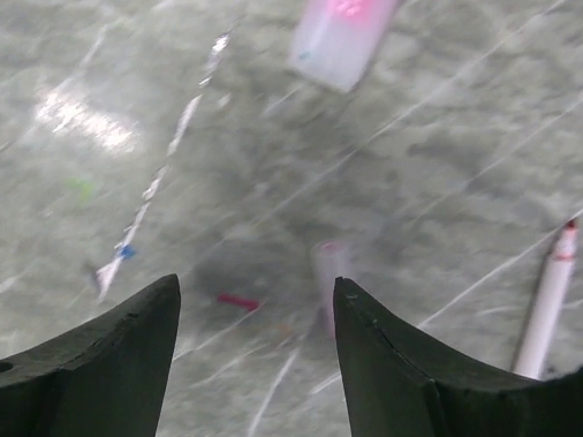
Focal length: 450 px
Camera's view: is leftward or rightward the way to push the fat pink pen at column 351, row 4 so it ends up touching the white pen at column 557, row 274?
rightward

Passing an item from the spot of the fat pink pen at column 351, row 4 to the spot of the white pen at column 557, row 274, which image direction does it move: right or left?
right

